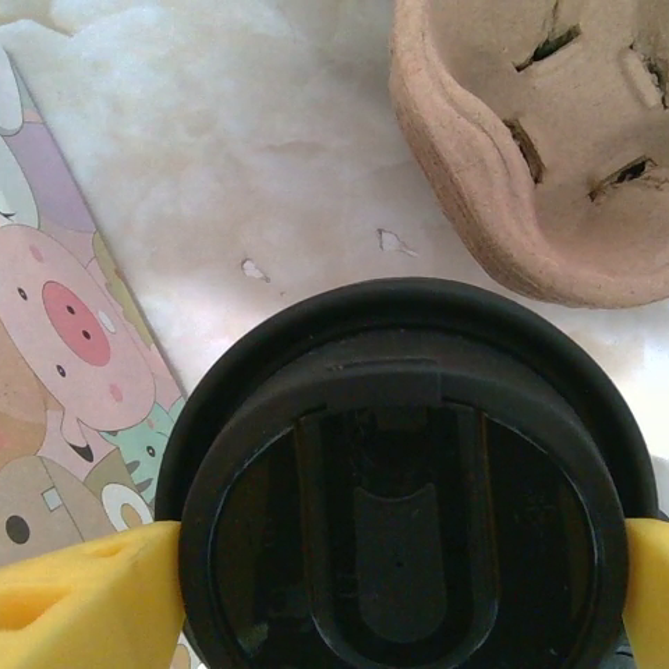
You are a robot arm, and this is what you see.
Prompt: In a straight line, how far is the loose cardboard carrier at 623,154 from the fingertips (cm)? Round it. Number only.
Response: 13

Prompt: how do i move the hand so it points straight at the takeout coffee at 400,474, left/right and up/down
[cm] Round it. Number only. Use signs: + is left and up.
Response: 0, 2

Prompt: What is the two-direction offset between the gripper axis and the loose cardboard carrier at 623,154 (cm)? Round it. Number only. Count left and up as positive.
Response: -7, 5

